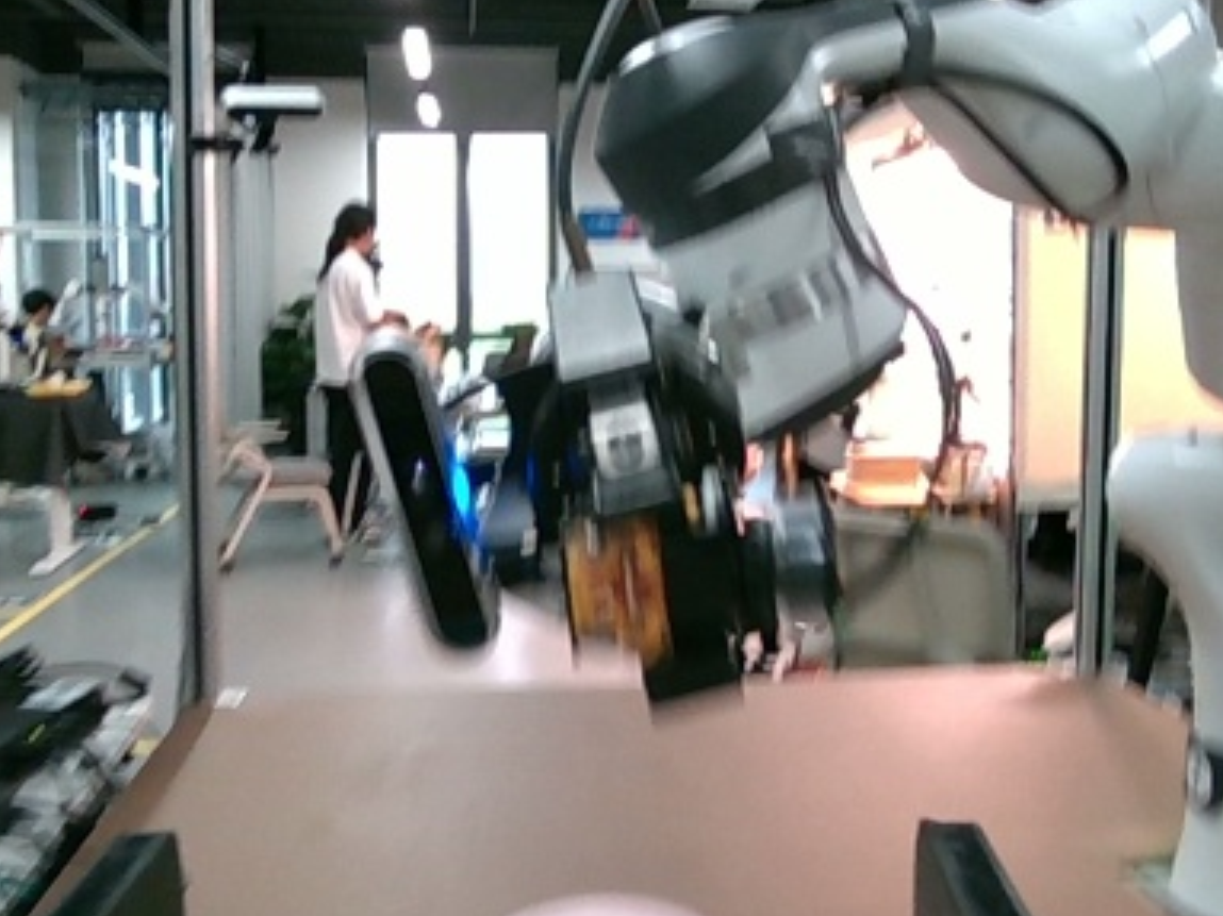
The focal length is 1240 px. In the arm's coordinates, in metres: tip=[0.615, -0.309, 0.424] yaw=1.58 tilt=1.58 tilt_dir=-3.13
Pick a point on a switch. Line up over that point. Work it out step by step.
Switch: pixel (624, 585)
Spot straight below the gripper: below the picture
Gap right in the picture: about 0.007 m
Gap up in the picture: about 0.260 m
Picture right, in the arm's axes = (cos(yaw), sin(yaw)) = (cos(1.58), sin(1.58)) = (-0.009, 1.000)
Picture up, in the arm's axes = (-sin(yaw), cos(yaw)) = (-1.000, -0.009)
Move = gap right * picture right + gap up * picture up = 0.007 * (-0.009, 1.000) + 0.260 * (-1.000, -0.009) = (-0.260, 0.005) m
New position = tip + move = (0.615, -0.309) + (-0.260, 0.005) = (0.355, -0.304) m
Distance to move = sqrt((-0.260)^2 + 0.005^2) = 0.260 m
Already lined up (within 0.02 m)? 0.260 >= 0.02, so no
